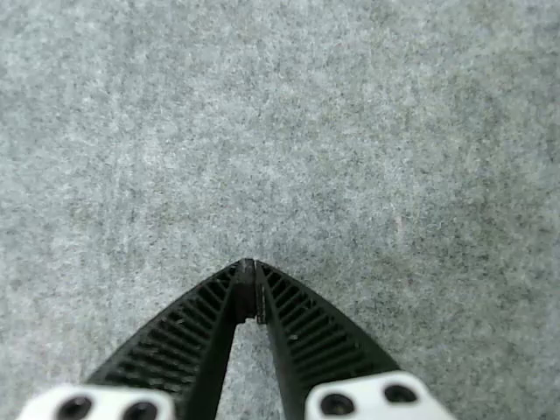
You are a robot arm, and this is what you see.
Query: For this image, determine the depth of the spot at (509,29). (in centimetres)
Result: 12.7 centimetres
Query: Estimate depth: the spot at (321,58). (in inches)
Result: 5.4 inches
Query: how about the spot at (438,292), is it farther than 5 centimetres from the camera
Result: Yes
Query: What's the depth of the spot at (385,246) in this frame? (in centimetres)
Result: 12.8 centimetres
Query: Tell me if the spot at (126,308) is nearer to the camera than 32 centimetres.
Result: Yes
